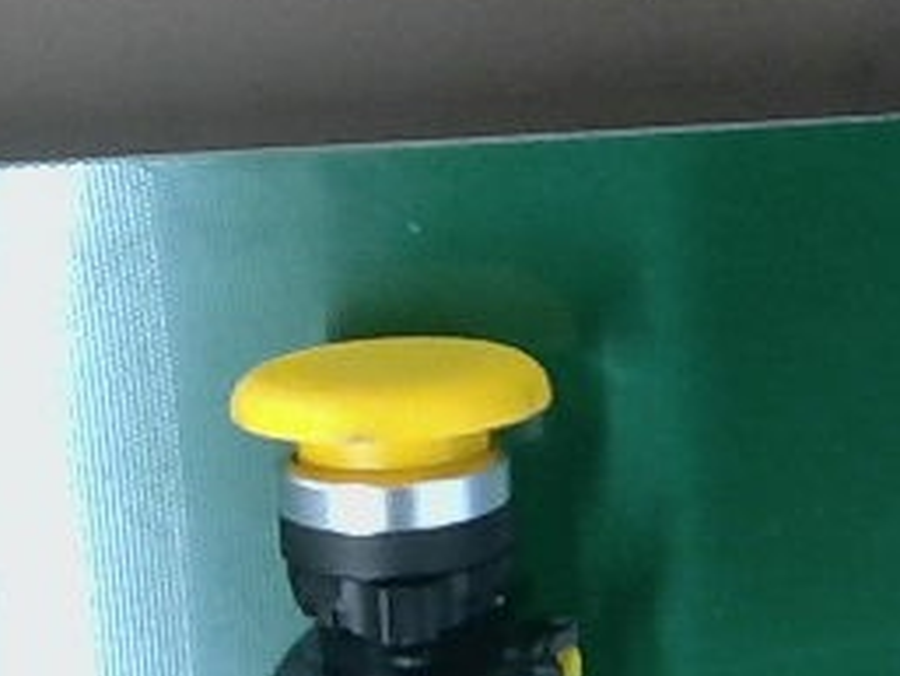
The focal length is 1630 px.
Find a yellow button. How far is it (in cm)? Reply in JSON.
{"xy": [369, 404], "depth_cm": 20.0}
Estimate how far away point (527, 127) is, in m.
0.285
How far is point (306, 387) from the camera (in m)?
0.205
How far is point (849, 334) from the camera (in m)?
0.217
